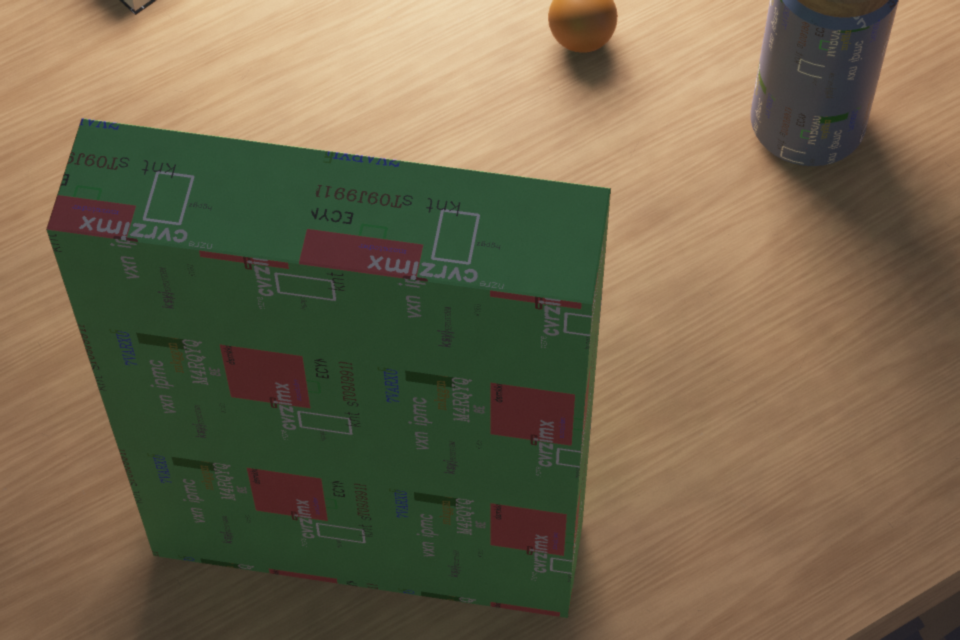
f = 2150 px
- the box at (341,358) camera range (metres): 0.867
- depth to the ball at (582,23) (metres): 1.206
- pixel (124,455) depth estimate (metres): 0.980
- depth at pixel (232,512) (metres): 1.015
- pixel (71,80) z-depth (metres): 1.229
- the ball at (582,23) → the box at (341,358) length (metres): 0.401
